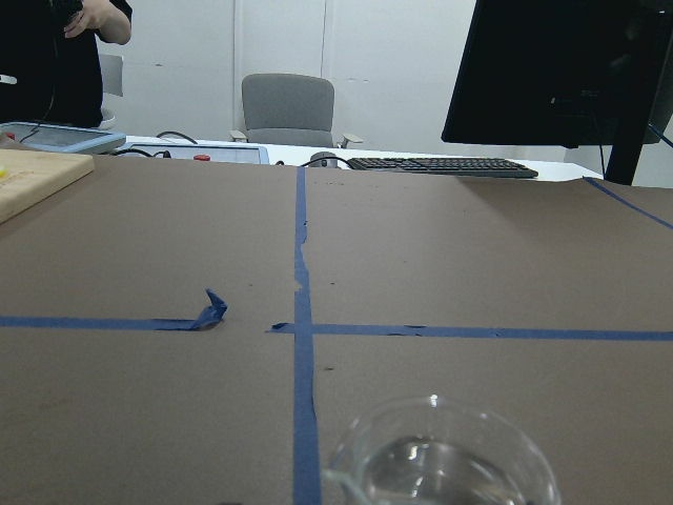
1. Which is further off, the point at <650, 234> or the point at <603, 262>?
The point at <650, 234> is the farther one.
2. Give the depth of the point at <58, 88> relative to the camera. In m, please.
Somewhere near 1.433 m.
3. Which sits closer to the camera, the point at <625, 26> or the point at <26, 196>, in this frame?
The point at <26, 196> is in front.
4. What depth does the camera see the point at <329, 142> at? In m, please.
The depth is 2.331 m.
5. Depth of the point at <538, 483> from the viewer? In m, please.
That's 0.189 m.
